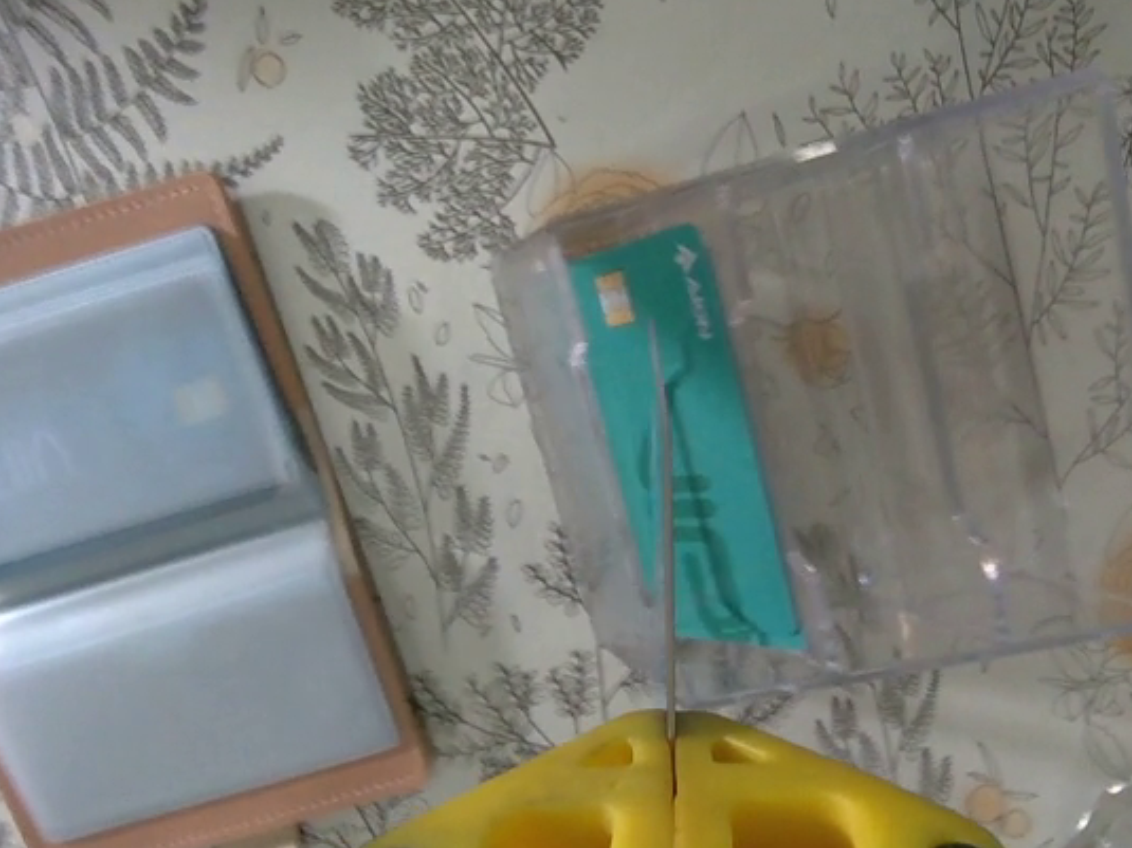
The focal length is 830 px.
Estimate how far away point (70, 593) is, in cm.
19.5
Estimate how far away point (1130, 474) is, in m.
0.215
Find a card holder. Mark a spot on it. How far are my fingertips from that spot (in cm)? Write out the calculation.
Where the fingertips would meet: pixel (672, 751), depth ~ 9.3 cm
Card holder: pixel (193, 686), depth ~ 20.1 cm
Forward = object depth - fingertip depth = 20.1 - 9.3 = 10.8 cm
Right of the fingertips ~ -11.6 cm
Down from the fingertips ~ 2.6 cm
Distance = sqrt(forward**2 + right**2 + down**2) = sqrt(10.8**2 + (-11.6)**2 + 2.6**2) = 16.1 cm
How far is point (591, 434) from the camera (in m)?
0.205
